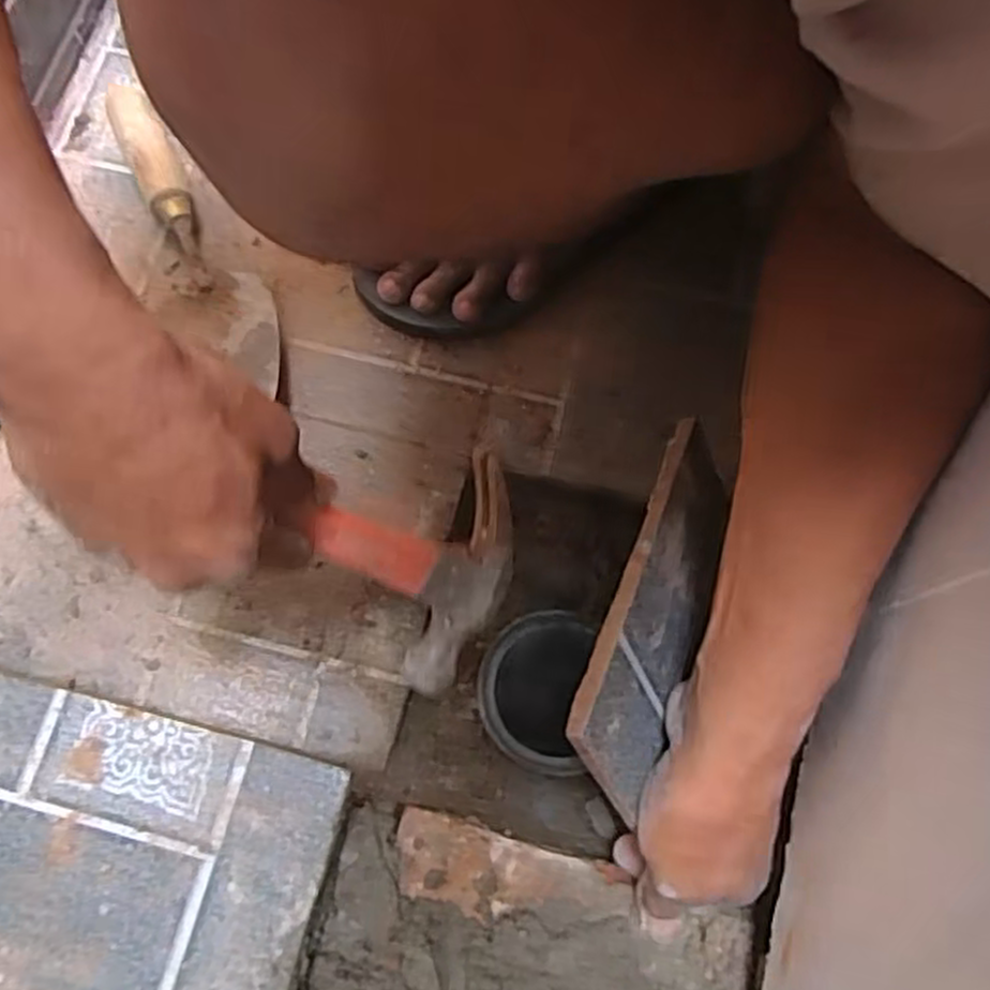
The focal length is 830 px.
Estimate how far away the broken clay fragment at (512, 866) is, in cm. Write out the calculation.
Edge pixels: (395, 841), (629, 913)
Physical size ≈ 12.9 cm
Size in pixels = √((629 - 395)² + (913 - 841)²) = 245 px
Depth = focal length · physical size / size in pixels = 830 · 12.9 / 245 = 43.7 cm
